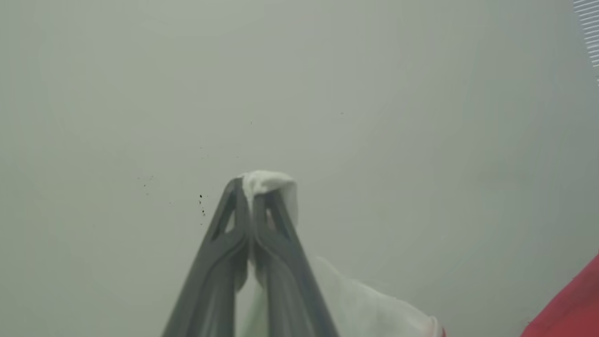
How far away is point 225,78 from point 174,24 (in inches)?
4.93

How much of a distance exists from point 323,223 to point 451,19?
491 mm

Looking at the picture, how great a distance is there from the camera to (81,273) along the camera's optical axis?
461 mm

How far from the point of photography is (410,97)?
2.221ft

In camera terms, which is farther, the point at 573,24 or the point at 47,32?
the point at 573,24

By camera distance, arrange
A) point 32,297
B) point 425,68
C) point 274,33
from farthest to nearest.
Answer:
point 425,68, point 274,33, point 32,297

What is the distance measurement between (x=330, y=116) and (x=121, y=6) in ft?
1.328

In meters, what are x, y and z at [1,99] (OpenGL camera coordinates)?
(-0.440, 0.103, -0.445)

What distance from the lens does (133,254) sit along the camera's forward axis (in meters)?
0.488

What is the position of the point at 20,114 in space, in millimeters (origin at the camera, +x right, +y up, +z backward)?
(-414, 80, -452)

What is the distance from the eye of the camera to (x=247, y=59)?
583 mm

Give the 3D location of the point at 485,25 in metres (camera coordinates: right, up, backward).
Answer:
(0.385, 0.297, -0.726)

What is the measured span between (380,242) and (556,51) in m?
0.574

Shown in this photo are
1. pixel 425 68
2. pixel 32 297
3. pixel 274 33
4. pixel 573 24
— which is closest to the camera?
pixel 32 297

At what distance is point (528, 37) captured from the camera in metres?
0.747

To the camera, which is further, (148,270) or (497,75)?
(497,75)

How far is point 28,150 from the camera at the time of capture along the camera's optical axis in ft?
1.480

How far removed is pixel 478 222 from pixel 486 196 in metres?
0.055

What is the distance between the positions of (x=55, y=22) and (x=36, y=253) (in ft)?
1.167

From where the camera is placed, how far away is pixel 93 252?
46.9 centimetres

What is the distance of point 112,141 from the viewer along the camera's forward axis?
491mm

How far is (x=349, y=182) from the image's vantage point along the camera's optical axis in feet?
2.088

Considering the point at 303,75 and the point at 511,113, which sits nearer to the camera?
the point at 303,75
